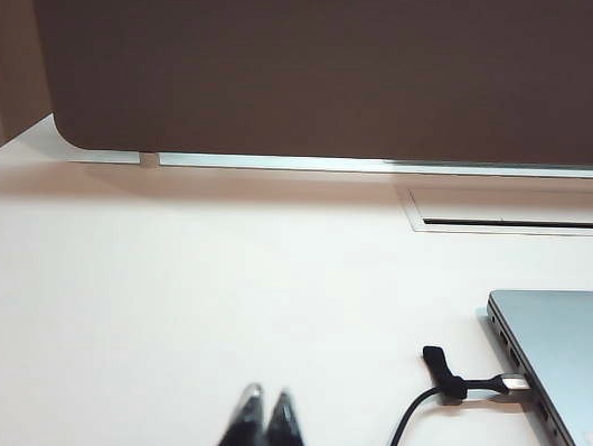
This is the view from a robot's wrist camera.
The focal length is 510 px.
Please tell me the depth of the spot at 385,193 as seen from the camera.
58.8cm.
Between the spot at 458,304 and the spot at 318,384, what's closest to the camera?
The spot at 318,384.
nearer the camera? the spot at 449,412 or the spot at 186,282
The spot at 449,412.
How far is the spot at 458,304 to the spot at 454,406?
10.8cm.
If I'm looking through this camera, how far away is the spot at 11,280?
42.0cm.
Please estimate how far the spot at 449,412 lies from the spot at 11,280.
34.6cm.
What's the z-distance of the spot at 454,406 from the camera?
31.1cm.
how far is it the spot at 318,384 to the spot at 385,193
31.0cm.
